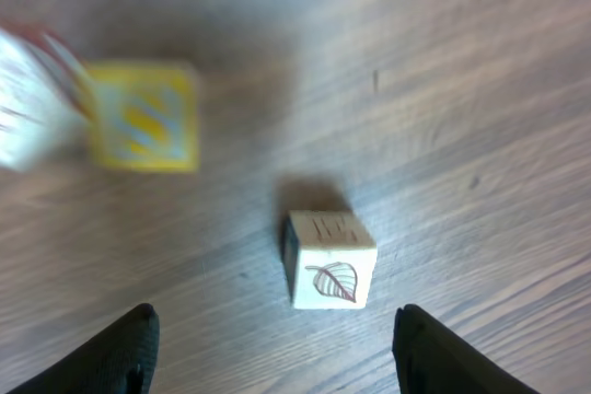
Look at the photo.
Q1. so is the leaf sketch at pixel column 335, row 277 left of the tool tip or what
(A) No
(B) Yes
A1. A

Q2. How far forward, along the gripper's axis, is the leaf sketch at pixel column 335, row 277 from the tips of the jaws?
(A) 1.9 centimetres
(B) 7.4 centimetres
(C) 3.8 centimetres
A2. C

